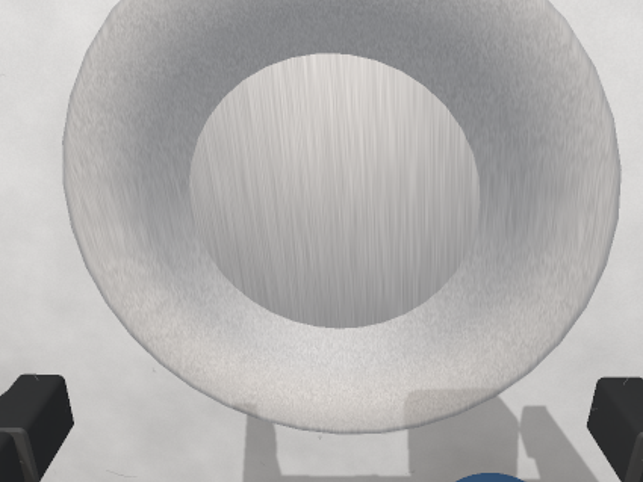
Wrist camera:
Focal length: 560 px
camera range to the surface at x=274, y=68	8.3 inches
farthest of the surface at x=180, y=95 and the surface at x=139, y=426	The surface at x=139, y=426
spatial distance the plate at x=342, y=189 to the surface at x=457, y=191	1.8 inches
